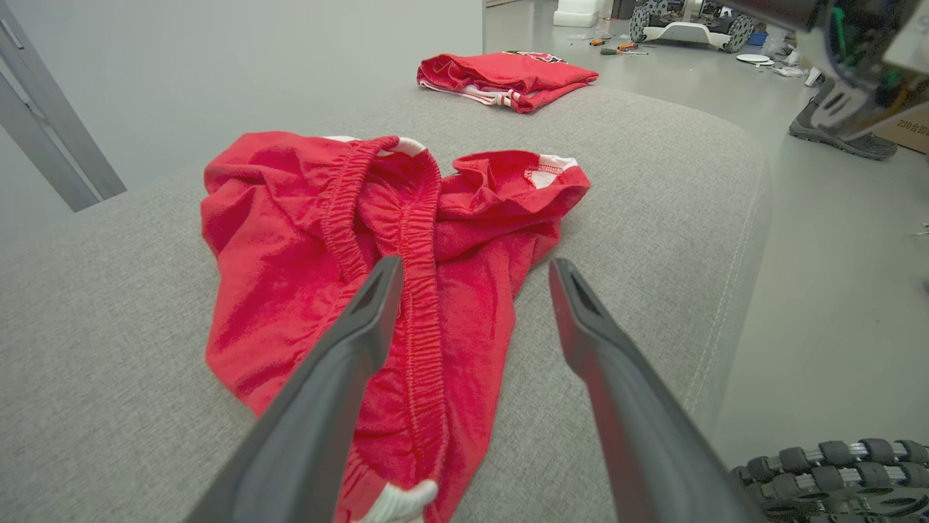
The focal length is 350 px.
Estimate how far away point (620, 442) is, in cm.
6.0
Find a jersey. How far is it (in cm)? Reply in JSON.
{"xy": [508, 75], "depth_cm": 43.3}
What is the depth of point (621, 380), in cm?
6.5
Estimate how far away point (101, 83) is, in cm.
47.5
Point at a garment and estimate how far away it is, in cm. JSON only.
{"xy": [305, 240], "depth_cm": 17.5}
